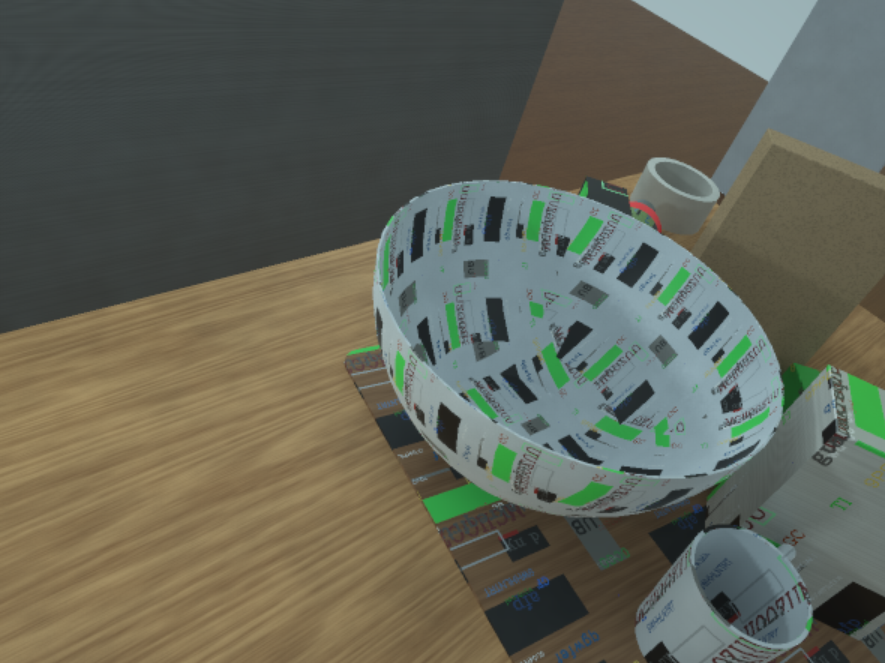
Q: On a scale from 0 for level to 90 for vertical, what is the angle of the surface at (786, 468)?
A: Around 90 degrees
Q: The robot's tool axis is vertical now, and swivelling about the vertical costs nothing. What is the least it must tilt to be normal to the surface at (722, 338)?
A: Around 76 degrees
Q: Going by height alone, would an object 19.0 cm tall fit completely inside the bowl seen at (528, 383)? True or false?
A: False
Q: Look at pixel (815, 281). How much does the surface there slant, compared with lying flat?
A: Around 90 degrees
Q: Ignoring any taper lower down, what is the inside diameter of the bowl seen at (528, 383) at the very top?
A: Around 25.4 cm
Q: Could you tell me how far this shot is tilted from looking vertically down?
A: Around 50 degrees
